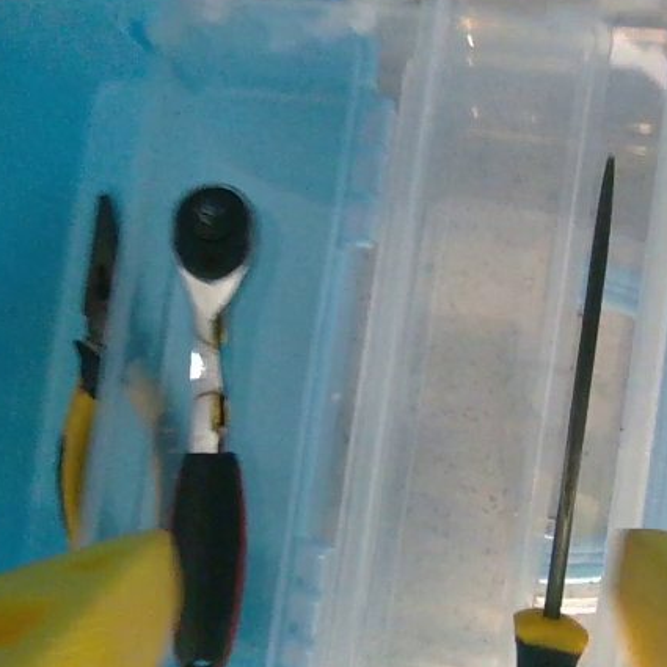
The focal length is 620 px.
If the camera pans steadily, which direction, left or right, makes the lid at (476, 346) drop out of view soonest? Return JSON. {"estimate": "left"}
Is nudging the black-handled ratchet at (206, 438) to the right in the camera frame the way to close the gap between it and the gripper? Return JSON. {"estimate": "yes"}
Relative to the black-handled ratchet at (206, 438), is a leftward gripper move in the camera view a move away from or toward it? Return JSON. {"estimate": "toward"}
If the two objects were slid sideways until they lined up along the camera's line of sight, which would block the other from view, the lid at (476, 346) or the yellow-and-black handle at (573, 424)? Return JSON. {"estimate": "the yellow-and-black handle"}
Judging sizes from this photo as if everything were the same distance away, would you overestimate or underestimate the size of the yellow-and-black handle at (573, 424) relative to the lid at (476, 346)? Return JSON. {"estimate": "overestimate"}
